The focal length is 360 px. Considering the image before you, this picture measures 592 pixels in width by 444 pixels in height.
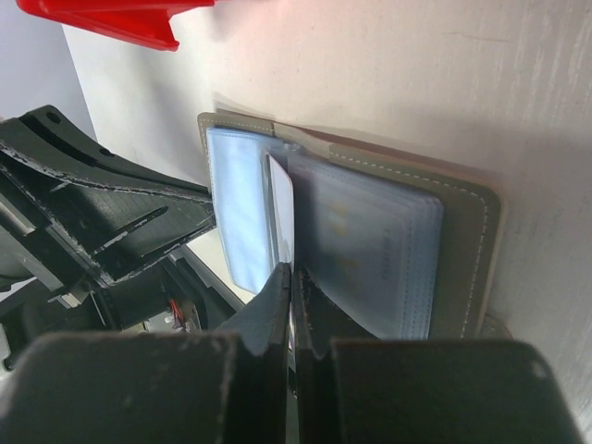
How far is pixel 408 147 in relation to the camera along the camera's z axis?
11.2 cm

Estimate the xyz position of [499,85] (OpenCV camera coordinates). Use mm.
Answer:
(49, -34, 86)

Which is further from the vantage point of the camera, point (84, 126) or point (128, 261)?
point (84, 126)

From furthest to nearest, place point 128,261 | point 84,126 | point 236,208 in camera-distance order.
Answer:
point 84,126, point 128,261, point 236,208

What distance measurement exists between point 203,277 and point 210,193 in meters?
0.15

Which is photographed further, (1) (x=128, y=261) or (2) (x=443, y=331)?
(1) (x=128, y=261)

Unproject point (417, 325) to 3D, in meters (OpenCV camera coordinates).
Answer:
(0.040, 0.032, 0.119)

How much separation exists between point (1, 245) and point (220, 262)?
0.451 ft

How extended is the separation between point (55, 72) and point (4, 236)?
1.521 ft

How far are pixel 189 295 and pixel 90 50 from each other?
0.932 ft

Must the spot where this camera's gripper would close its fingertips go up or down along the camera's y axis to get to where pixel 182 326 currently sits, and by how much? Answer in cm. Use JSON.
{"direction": "down", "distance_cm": 10.1}

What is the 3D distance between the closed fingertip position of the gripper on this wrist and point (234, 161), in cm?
6.3

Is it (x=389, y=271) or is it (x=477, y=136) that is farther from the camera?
(x=389, y=271)

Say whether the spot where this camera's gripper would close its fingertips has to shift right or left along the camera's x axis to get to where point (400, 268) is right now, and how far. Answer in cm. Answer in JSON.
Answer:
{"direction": "right", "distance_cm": 3.4}

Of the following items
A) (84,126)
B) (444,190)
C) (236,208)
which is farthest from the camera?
(84,126)

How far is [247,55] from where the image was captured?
0.16 meters

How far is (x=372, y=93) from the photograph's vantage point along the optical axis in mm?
116

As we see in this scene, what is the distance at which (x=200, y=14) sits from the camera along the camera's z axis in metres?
0.18

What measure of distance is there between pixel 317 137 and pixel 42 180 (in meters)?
0.15

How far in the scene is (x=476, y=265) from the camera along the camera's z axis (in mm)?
100

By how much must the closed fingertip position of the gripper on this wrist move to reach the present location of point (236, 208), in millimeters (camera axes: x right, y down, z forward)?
(-30, -27, 40)

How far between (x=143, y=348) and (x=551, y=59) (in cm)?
9.4

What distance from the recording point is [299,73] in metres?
0.14

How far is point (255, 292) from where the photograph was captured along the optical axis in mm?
208

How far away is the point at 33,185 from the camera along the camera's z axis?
18.3cm

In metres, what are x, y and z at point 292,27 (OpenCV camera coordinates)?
(-0.002, -0.074, 0.133)

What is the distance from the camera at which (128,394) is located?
0.03m
